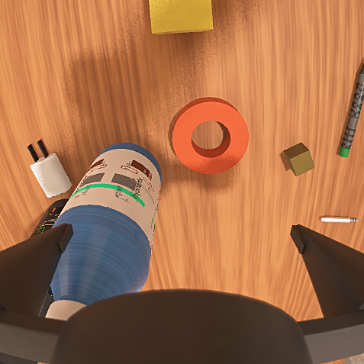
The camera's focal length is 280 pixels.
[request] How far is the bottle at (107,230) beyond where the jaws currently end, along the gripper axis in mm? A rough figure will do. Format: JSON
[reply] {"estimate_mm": 15}
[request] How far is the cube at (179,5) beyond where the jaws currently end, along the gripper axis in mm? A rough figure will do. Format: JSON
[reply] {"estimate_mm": 88}
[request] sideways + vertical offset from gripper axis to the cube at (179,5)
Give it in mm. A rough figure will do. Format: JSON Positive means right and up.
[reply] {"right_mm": -1, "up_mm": 108}
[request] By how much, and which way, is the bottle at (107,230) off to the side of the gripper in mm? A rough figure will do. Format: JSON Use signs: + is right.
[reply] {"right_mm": -39}
